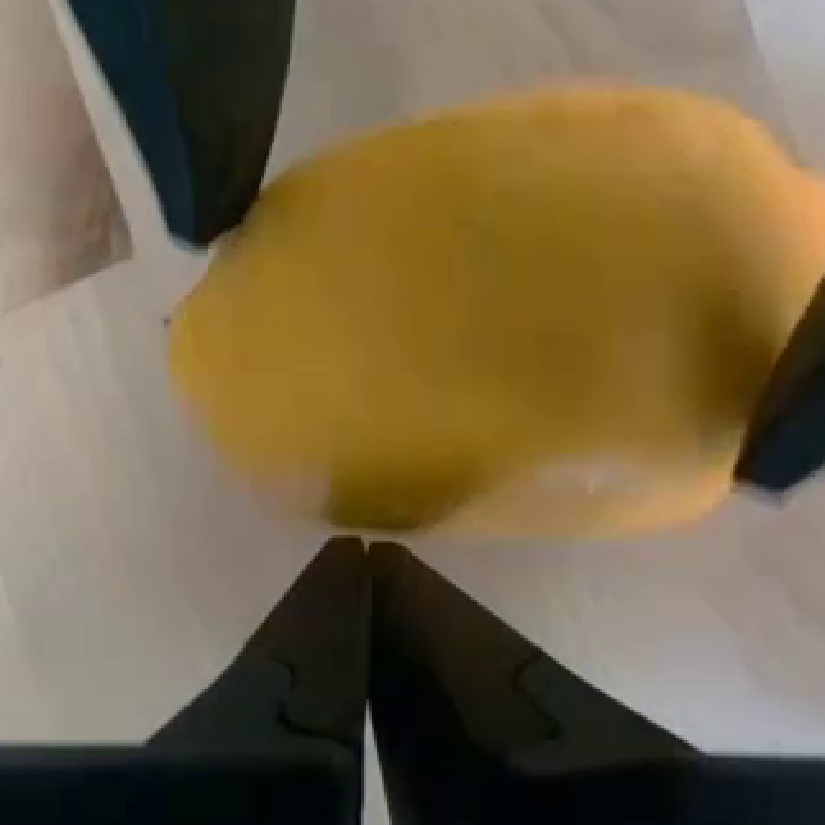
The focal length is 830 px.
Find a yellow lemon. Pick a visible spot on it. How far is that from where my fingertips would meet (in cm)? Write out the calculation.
Where the fingertips would meet: pixel (376, 569), depth ≈ 10.9 cm
Yellow lemon: pixel (485, 318), depth ≈ 9.4 cm
Forward = object depth - fingertip depth = 9.4 - 10.9 = -1.5 cm
Right of the fingertips ≈ 1.1 cm
Down from the fingertips ≈ -3.1 cm
Distance = √(forward² + right² + down²) = √((-1.5)² + 1.1² + (-3.1)²) = 3.6 cm
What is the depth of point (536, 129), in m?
0.095
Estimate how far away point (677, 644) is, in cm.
11.9
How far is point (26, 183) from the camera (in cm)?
14.0
